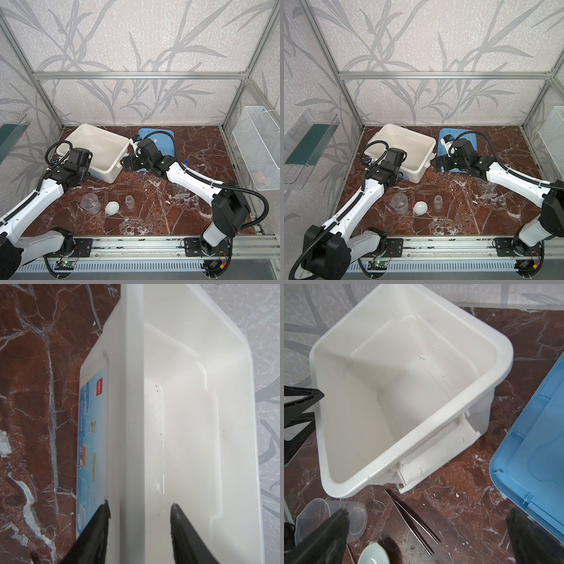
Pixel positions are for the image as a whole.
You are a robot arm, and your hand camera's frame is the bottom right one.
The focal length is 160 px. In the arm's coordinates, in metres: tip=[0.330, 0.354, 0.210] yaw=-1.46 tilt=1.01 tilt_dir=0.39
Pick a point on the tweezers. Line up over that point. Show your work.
Tweezers: at (418, 522)
Spot straight below the gripper: (473, 513)
Gap right in the image ≈ -0.097 m
Gap up in the image ≈ -0.012 m
Image right, in the arm's axes = (cos(yaw), sin(yaw)) = (cos(-1.46), sin(-1.46)) = (0.111, -0.994)
Image up, in the arm's axes = (-sin(yaw), cos(yaw)) = (0.994, 0.111)
Move = gap right * image right + gap up * image up = -0.097 * (0.111, -0.994) + (-0.012) * (0.994, 0.111) = (-0.023, 0.095) m
Target = tip + move = (0.330, 0.354) + (-0.023, 0.095) = (0.307, 0.449) m
Length of the move = sqrt((-0.023)^2 + 0.095^2) = 0.098 m
Already lined up (within 0.02 m)? 0.098 >= 0.02, so no
